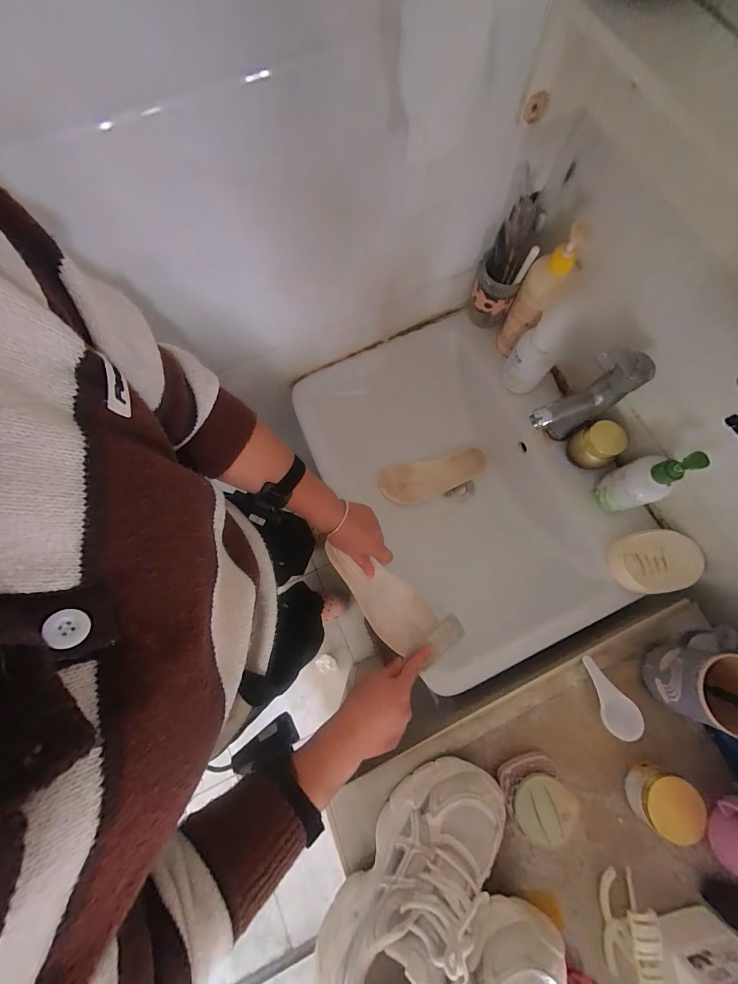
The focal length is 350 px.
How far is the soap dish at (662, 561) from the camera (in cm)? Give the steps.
Edge pixels: (608, 561), (705, 561)
Real size ~ 14.6 cm
Size in pixels = 705 - 608 = 97 px
Depth = focal length * real size / size in pixels = 350 * 14.6 / 97 = 52.7 cm
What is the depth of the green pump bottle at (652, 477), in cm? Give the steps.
Edge pixels: (598, 502), (706, 454)
Real size ~ 16.7 cm
Size in pixels = sqrt((706 - 598)**2 + (502 - 454)**2) = 118 px
Depth = focal length * real size / size in pixels = 350 * 16.7 / 118 = 49.5 cm
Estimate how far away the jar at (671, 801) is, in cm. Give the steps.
Edge pixels: (630, 770), (704, 837)
Real size ~ 12.4 cm
Size in pixels = sqrt((704 - 630)**2 + (837 - 770)**2) = 100 px
Depth = focal length * real size / size in pixels = 350 * 12.4 / 100 = 43.4 cm
